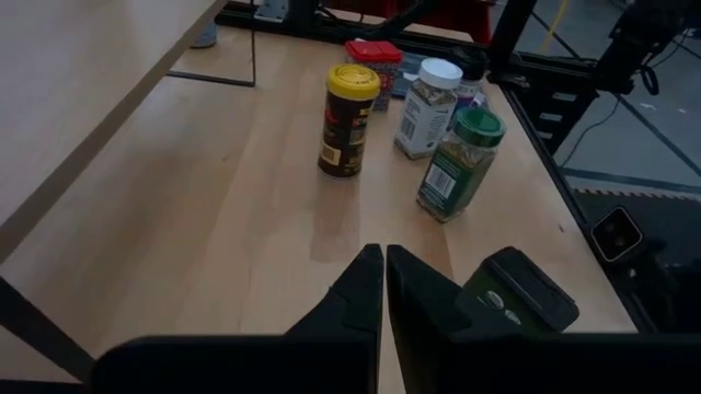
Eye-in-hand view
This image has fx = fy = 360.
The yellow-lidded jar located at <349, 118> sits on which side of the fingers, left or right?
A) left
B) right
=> A
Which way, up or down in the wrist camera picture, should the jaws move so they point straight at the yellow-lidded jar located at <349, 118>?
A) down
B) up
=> B
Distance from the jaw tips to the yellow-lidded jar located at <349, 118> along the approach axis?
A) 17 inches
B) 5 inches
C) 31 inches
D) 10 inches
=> D
